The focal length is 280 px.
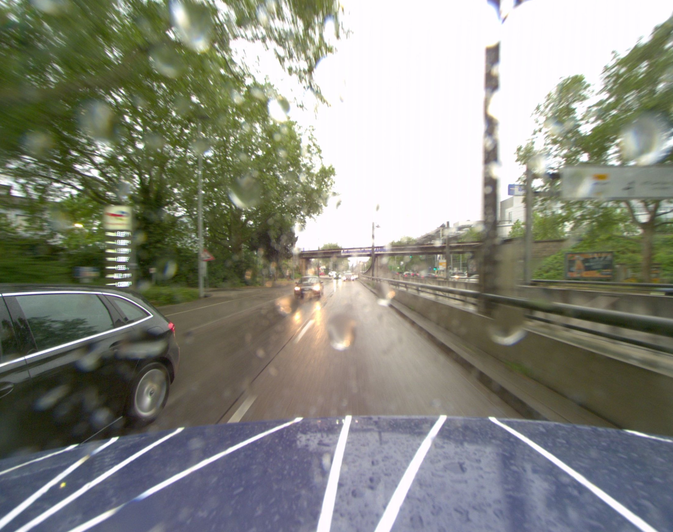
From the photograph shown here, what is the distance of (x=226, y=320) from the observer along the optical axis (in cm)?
994

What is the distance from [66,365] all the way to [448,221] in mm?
30395

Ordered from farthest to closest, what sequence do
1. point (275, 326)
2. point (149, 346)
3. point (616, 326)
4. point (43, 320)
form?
point (616, 326) → point (275, 326) → point (149, 346) → point (43, 320)

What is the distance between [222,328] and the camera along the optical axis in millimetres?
9120

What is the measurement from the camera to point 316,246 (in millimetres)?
66144

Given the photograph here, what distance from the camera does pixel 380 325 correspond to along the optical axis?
8794 mm

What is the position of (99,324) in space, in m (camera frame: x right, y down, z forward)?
(-2.23, 0.56, 2.74)

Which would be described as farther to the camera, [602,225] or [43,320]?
[602,225]

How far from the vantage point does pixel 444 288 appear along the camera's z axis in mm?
29170

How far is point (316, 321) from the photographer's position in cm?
977

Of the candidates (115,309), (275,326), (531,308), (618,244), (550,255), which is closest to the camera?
(115,309)

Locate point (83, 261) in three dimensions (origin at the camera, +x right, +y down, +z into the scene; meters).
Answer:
(-20.22, -0.29, 23.48)

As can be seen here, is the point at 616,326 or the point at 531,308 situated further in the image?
the point at 531,308

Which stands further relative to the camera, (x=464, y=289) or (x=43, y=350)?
(x=464, y=289)

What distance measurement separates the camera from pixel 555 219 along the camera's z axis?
93.2 feet

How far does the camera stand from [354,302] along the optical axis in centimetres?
1548

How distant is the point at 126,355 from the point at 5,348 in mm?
897

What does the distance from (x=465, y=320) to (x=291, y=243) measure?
43680 mm

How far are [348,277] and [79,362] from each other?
48.8 meters

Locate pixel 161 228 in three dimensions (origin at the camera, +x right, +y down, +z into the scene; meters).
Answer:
(-15.30, -3.23, 25.54)

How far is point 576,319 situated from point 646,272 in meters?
17.3

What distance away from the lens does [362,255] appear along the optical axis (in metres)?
66.5

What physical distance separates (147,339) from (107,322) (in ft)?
1.72
